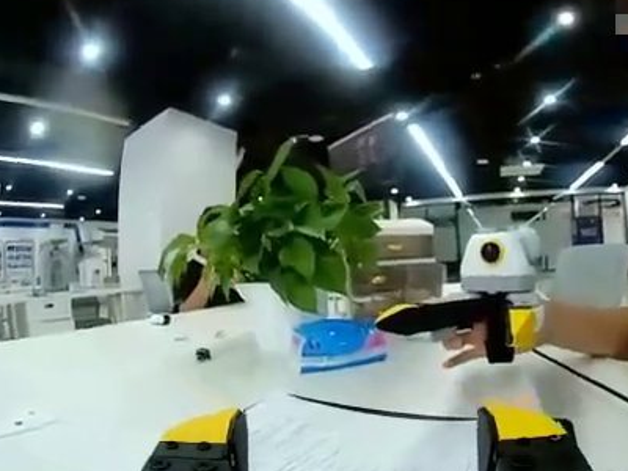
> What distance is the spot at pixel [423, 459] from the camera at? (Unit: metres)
0.20
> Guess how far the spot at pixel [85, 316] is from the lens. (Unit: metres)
2.71
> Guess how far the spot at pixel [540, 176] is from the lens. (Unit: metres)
4.85
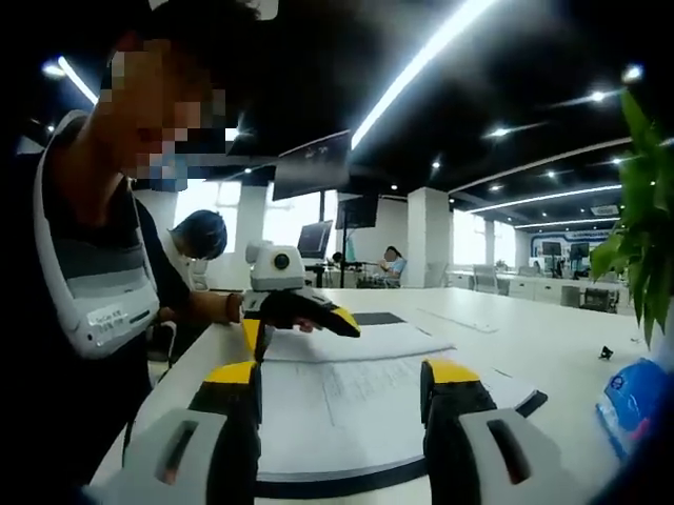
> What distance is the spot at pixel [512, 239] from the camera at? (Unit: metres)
5.40
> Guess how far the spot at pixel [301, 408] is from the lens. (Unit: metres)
0.17
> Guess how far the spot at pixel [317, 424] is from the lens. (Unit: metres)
0.15
